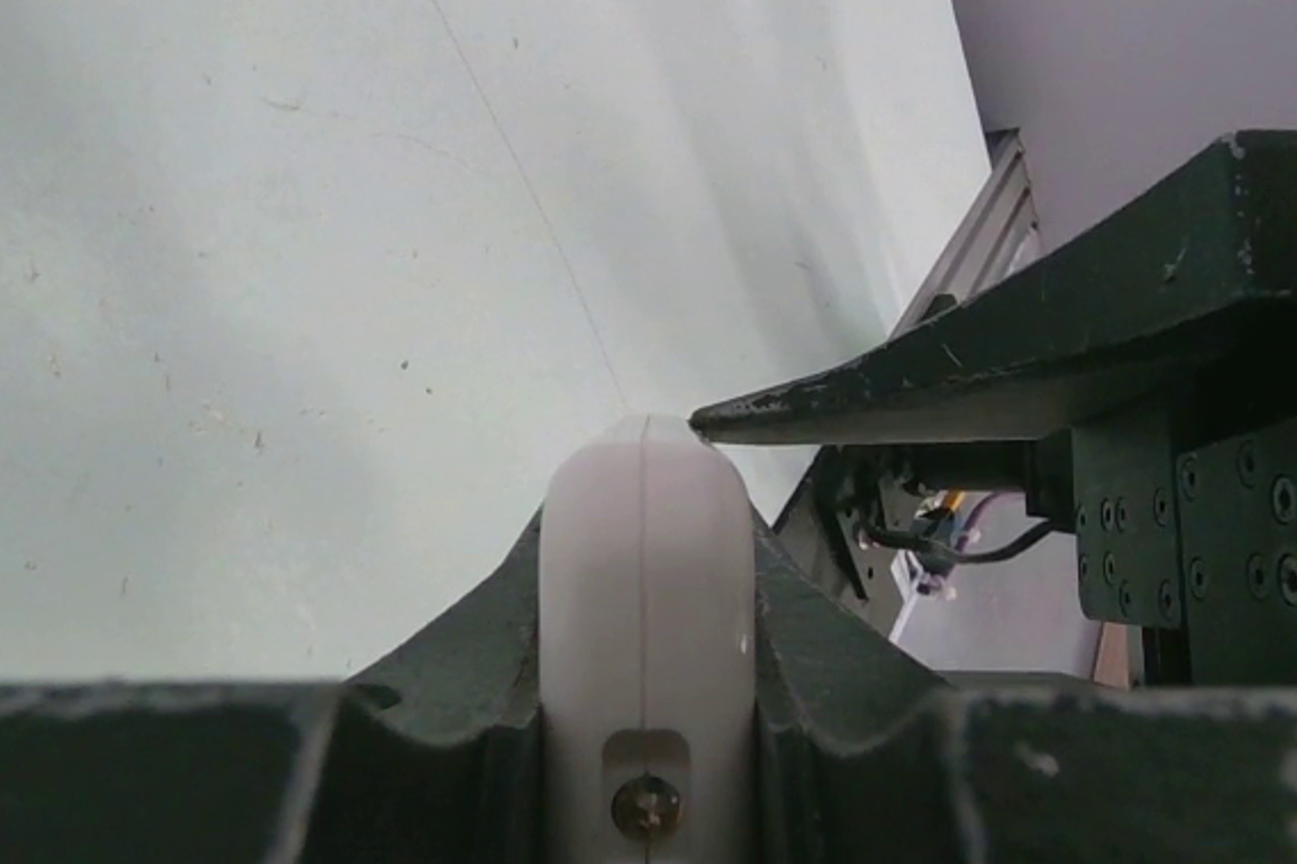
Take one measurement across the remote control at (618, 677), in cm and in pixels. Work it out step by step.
Physical span ≈ 1.7 cm
Opposite edges: (539, 677), (755, 677)
Span in the image = 755 - 539 = 216 px
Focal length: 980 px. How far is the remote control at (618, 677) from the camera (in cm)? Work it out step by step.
Depth = focal length * physical span / span in the image = 980 * 1.7 / 216 = 7.7 cm
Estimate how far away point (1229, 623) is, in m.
0.137
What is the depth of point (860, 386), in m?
0.174
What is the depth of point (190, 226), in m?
0.228
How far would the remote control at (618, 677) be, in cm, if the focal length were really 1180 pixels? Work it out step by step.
Depth = focal length * physical span / span in the image = 1180 * 1.7 / 216 = 9.3 cm
